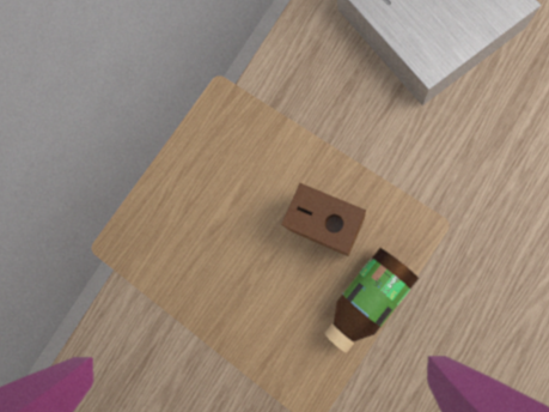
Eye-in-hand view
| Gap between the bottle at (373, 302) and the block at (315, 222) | 2 cm |
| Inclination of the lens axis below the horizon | 77 degrees |
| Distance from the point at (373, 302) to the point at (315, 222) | 10 cm |
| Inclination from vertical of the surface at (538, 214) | 90 degrees |
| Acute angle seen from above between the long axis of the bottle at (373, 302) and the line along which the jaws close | 50 degrees |
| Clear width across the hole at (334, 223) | 2 cm |
